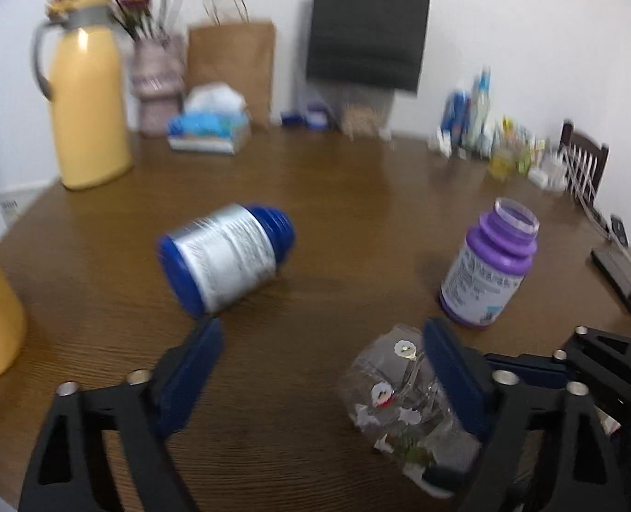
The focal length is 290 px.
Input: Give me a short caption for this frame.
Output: Gripper over a cluttered wooden table
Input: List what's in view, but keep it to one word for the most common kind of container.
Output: Bottles
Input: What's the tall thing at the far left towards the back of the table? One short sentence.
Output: It's a yellow jug with a dark grey handle.
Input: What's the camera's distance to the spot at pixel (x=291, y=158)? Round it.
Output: 47 cm
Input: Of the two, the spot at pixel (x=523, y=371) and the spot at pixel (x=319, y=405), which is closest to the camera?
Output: the spot at pixel (x=523, y=371)
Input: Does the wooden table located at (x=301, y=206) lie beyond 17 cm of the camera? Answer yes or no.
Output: yes
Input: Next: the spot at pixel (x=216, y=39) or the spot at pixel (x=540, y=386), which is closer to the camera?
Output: the spot at pixel (x=540, y=386)
